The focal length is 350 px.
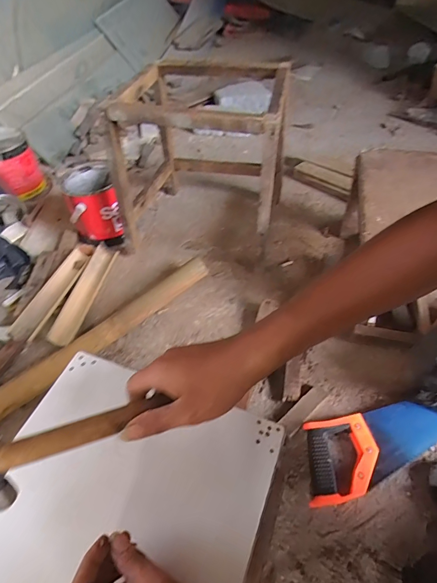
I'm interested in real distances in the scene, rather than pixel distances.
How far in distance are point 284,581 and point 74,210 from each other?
794 millimetres

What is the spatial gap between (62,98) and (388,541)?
152.4cm

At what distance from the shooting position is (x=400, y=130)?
1212 mm

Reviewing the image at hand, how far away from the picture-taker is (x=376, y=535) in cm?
50.4

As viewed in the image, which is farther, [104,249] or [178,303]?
[104,249]

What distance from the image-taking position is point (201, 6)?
81.78 inches

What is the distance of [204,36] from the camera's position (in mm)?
2051

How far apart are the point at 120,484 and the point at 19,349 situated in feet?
1.503

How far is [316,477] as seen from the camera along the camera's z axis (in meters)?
0.554

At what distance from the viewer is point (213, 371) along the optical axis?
0.293 metres

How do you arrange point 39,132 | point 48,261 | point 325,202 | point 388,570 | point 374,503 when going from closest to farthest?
1. point 388,570
2. point 374,503
3. point 48,261
4. point 325,202
5. point 39,132

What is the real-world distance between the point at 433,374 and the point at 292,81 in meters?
1.440

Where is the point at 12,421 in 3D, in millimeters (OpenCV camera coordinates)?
(-377, 238, 641)

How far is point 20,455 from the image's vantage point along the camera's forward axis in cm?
30.2

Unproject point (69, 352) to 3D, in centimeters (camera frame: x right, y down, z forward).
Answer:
(-27.8, 11.3, 65.3)

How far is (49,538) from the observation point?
0.346 meters

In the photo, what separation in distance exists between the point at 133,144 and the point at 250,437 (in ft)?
3.858

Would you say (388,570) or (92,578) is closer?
(92,578)

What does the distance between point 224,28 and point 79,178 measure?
6.170ft

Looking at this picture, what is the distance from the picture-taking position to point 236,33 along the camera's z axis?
204.9cm

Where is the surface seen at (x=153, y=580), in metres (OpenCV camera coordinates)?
(-0.050, 0.225, 0.272)

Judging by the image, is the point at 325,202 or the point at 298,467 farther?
the point at 325,202

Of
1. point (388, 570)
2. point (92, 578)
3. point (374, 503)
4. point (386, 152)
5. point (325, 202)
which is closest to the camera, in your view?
point (92, 578)
